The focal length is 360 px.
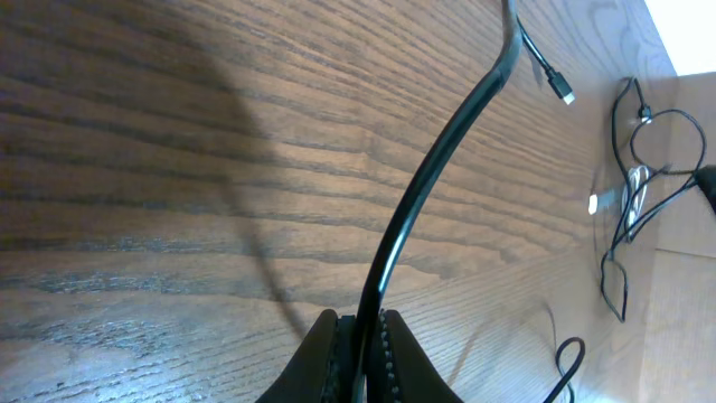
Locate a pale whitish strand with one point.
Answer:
(630, 190)

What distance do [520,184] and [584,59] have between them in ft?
0.613

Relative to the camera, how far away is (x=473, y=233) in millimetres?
243

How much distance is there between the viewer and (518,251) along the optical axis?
29.8cm

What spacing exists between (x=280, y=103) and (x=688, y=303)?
42.16 inches

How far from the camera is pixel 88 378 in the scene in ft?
0.329

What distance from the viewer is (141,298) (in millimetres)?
108

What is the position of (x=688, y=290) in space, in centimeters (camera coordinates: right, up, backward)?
(74.7, -20.2, -81.9)

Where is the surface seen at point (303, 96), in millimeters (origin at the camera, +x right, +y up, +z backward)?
(-22, 41, -141)

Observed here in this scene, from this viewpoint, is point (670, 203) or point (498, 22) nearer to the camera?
point (498, 22)

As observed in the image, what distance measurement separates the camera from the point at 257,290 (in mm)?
134

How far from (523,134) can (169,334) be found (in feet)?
0.880

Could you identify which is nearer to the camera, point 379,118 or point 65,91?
point 65,91

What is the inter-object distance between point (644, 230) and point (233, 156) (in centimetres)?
86.6

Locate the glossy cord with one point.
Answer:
(425, 190)

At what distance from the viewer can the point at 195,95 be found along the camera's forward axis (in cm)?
11.3

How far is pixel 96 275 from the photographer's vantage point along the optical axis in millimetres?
99

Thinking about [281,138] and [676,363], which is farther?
[676,363]

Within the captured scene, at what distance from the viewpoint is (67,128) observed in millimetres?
92
